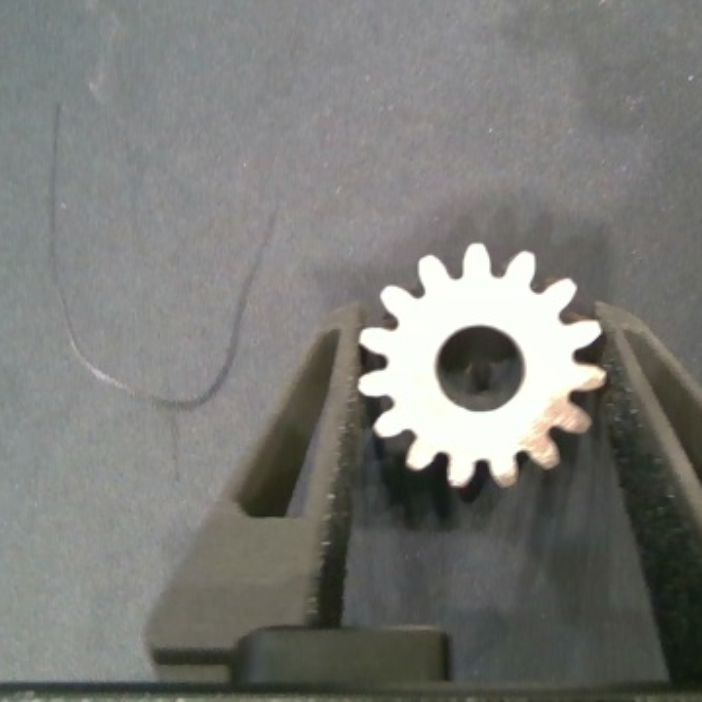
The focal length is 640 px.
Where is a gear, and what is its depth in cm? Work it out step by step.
Pixel: (472, 305)
Opposite edges: (481, 244), (481, 461)
Apparent span = 461 - 244 = 217 px
Real span ~ 3.5 cm
Distance = focal length * real span / apparent span = 640 * 3.5 / 217 = 10.3 cm
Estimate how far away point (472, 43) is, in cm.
12.4
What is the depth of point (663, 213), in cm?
12.6
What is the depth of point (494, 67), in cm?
12.5
